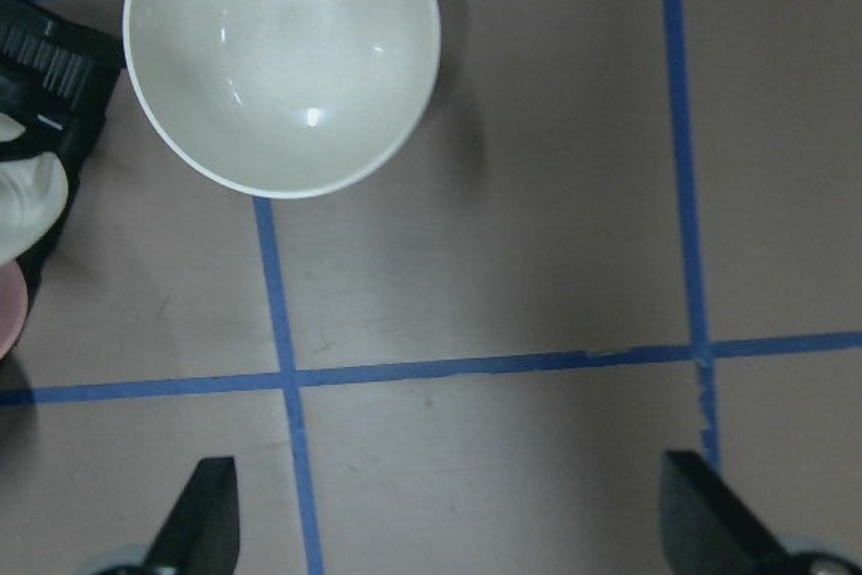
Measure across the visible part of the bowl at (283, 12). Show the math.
Physical size ≈ 15.0 cm
Edge pixels: (124, 31), (439, 31)
Size in the image = 439 − 124 = 315 px
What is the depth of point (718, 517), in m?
0.118
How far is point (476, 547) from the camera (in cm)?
41.8
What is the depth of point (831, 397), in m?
0.390
